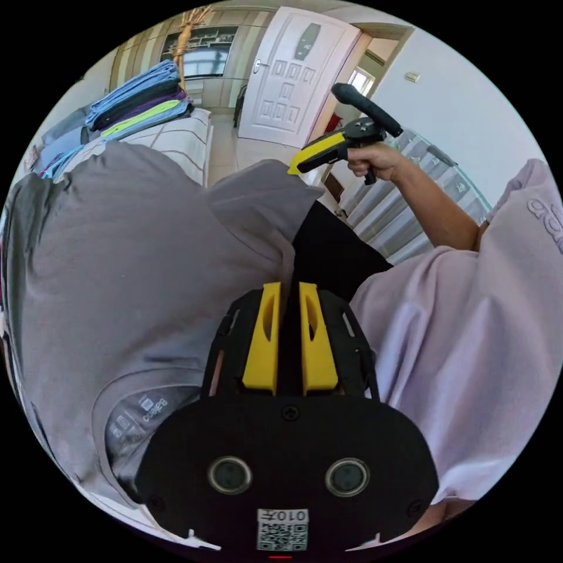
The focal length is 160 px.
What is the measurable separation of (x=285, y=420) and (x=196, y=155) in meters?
0.580

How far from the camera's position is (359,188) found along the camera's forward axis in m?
1.087

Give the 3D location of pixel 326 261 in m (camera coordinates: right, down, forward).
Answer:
(0.075, -0.044, 0.279)

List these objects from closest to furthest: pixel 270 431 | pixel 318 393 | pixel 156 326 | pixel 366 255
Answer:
pixel 270 431 → pixel 318 393 → pixel 156 326 → pixel 366 255

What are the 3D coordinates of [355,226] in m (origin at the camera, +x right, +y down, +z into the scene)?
(0.599, -0.497, 1.231)

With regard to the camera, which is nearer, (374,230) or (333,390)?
(333,390)

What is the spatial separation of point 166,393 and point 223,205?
272 millimetres

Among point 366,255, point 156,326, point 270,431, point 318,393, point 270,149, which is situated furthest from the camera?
point 270,149

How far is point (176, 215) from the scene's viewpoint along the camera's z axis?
20.3 cm

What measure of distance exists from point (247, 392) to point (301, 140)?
109.25 inches

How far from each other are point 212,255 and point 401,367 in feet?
0.846

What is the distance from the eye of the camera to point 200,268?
19.2 centimetres

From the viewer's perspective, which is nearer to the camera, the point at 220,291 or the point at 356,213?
the point at 220,291

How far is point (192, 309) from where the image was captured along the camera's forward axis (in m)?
0.170

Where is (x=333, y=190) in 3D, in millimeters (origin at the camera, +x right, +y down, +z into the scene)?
(556, -1048, 1574)

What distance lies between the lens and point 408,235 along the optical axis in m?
0.814

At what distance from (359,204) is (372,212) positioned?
14.9cm

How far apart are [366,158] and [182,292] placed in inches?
12.71

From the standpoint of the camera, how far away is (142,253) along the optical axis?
0.168 metres

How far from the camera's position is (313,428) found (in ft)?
0.135

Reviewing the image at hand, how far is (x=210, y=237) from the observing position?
0.215 meters

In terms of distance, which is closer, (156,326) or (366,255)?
(156,326)

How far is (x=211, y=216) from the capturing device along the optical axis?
230mm
